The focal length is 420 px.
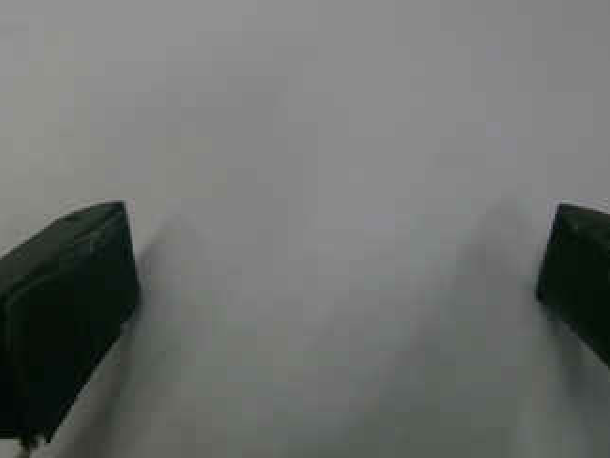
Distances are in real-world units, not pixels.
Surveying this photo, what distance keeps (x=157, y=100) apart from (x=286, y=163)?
4.4 cm

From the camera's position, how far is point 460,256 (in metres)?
0.10

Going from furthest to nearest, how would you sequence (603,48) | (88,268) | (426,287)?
(603,48) → (426,287) → (88,268)

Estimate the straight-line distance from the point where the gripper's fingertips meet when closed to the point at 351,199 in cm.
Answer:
0.7

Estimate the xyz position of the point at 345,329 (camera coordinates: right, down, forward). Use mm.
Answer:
(10, 23, 96)

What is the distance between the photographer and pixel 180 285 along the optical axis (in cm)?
10.0

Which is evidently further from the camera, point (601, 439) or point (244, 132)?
point (244, 132)

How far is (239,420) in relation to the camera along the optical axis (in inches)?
3.47

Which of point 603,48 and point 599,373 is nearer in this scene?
point 599,373

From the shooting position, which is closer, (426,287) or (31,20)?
(426,287)

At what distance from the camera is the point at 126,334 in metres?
0.09

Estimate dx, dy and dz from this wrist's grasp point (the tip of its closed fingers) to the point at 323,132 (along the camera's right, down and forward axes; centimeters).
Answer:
(-0.1, -2.3, 1.0)

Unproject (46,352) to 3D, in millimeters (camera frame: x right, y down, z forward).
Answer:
(-39, 18, 62)

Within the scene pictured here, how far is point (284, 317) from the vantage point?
0.10 m

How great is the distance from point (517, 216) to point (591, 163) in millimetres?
30

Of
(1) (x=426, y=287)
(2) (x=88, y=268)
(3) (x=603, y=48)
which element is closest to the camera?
(2) (x=88, y=268)

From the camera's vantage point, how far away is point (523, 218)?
10.8 cm

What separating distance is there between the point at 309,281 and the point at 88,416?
0.06 m

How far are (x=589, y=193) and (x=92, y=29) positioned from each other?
157 mm

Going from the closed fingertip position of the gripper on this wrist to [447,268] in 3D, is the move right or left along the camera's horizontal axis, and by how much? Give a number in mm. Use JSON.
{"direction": "right", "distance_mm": 29}

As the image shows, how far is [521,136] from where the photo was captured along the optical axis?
117 mm

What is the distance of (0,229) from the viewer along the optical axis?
3.88 inches

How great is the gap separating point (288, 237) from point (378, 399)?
43 millimetres

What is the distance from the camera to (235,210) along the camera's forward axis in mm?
108

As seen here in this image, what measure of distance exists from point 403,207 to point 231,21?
0.271 ft

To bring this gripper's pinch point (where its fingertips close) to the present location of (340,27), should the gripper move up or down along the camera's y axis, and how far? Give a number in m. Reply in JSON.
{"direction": "up", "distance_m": 0.060}

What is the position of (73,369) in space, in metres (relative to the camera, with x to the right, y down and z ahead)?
(-0.038, 0.023, 0.067)
